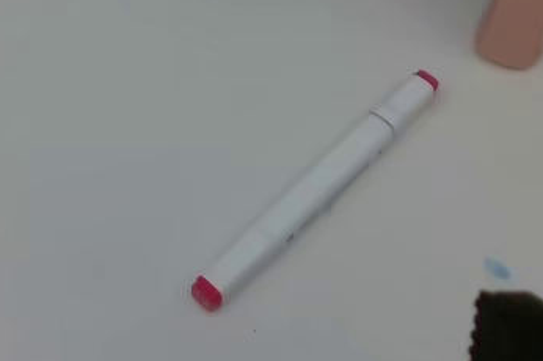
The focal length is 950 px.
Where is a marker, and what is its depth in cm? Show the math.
Location: (314, 190)
Edges: (302, 176), (329, 204)
Size in the image = √((329 − 302)² + (204 − 176)²) = 39 px
Real size ≈ 1.5 cm
Depth = focal length × real size ÷ size in the image = 950 × 1.5 ÷ 39 = 36.5 cm
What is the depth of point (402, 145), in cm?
40.7
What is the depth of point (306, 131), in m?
0.415
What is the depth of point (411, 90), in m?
0.411
